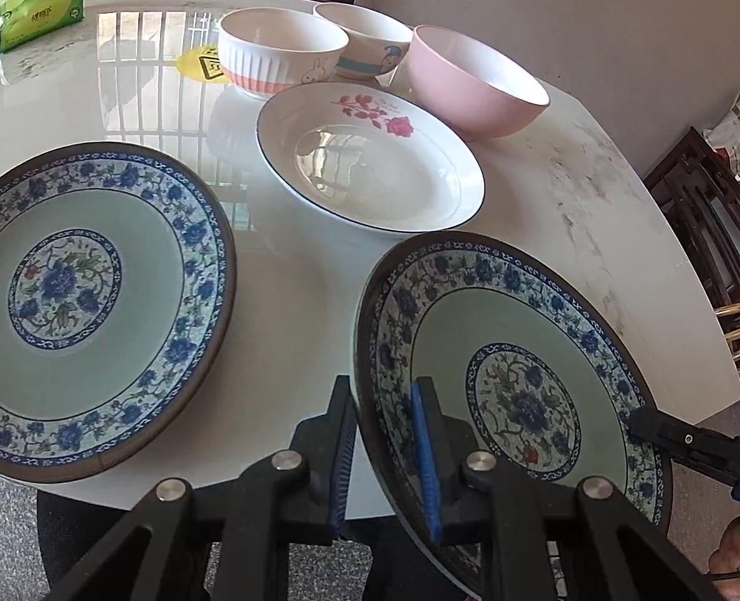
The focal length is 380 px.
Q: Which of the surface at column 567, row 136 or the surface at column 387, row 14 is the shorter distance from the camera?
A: Between the surface at column 567, row 136 and the surface at column 387, row 14, the one closer to the camera is the surface at column 567, row 136.
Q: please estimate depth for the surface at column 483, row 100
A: From the viewpoint of this photo, the surface at column 483, row 100 is 27.9 cm away.
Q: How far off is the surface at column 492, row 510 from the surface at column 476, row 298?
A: The surface at column 476, row 298 and the surface at column 492, row 510 are 12.8 cm apart.
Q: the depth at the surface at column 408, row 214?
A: From the viewpoint of this photo, the surface at column 408, row 214 is 27.0 cm away.
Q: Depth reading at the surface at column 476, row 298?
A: The camera sees the surface at column 476, row 298 at a depth of 18.0 cm.
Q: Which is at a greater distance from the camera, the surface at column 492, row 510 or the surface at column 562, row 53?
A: Of the surface at column 492, row 510 and the surface at column 562, row 53, the one with the larger depth is the surface at column 562, row 53.
